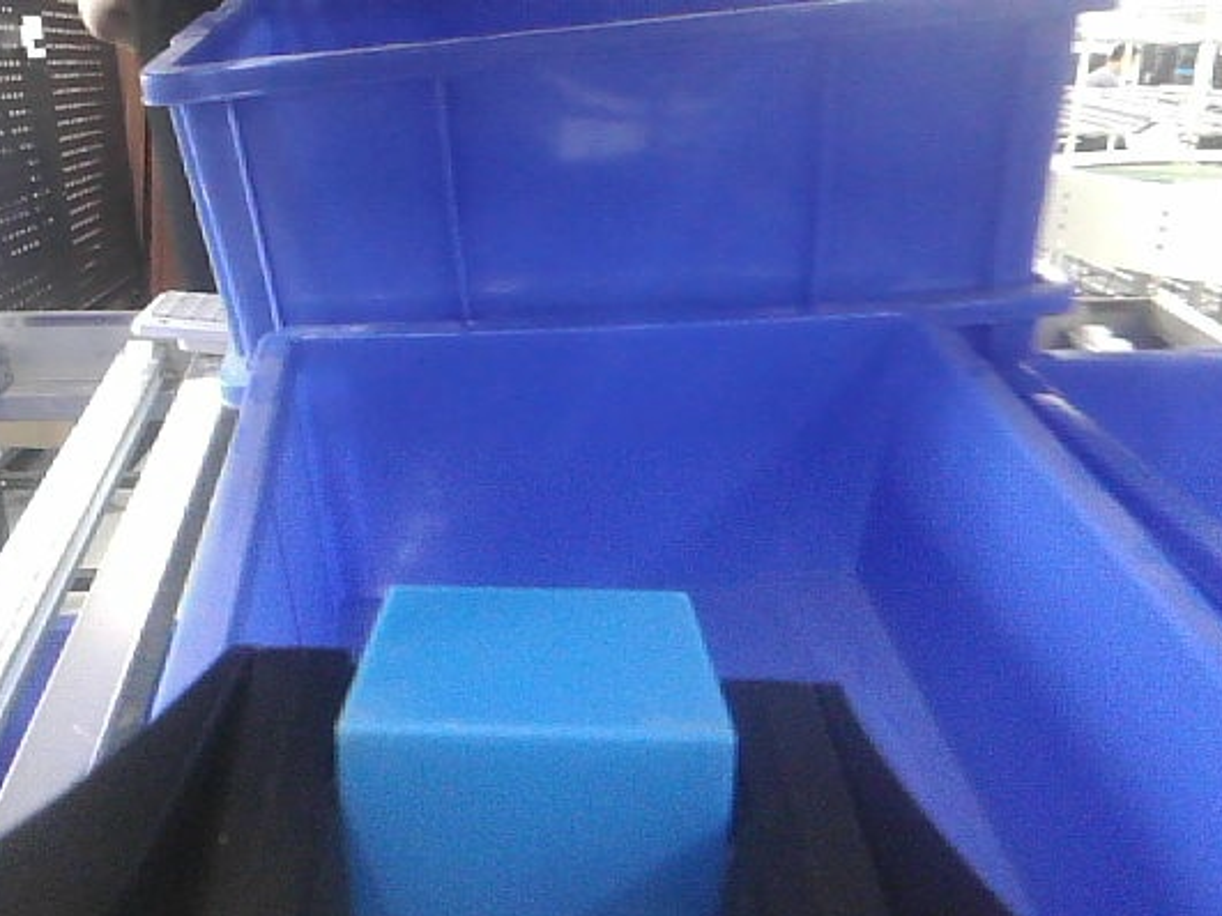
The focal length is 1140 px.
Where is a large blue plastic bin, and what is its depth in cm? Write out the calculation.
Pixel: (403, 159)
Opposite edges: (192, 174), (1043, 174)
Apparent span = 1043 - 192 = 851 px
True span: about 43.1 cm
Depth = focal length * true span / apparent span = 1140 * 43.1 / 851 = 57.7 cm
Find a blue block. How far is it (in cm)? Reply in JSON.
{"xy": [537, 737], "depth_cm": 10.0}
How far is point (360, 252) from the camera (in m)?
0.585
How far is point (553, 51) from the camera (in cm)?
54.1
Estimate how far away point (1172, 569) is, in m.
0.404
